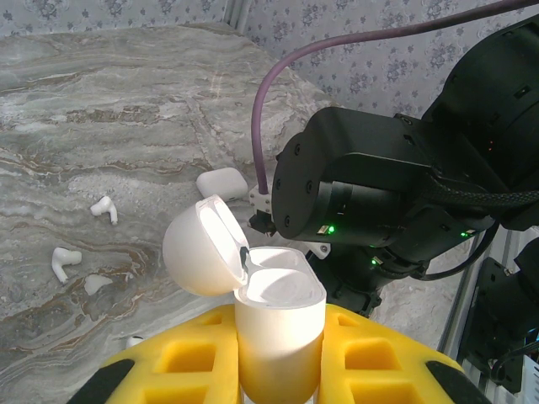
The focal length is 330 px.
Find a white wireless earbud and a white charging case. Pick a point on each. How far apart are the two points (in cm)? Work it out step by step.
White wireless earbud: pixel (62, 257), depth: about 28.3 cm
White charging case: pixel (225, 183), depth: about 39.9 cm
Offset in the image plane: about 14.3 cm
Depth offset = 39.9 - 28.3 = 11.6 cm
Total distance = sqrt(offset in the image plane^2 + depth offset^2) = sqrt(14.3^2 + 11.6^2) = 18.4 cm
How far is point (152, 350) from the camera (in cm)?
6.5
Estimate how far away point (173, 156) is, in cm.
42.9
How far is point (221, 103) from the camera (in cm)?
54.8
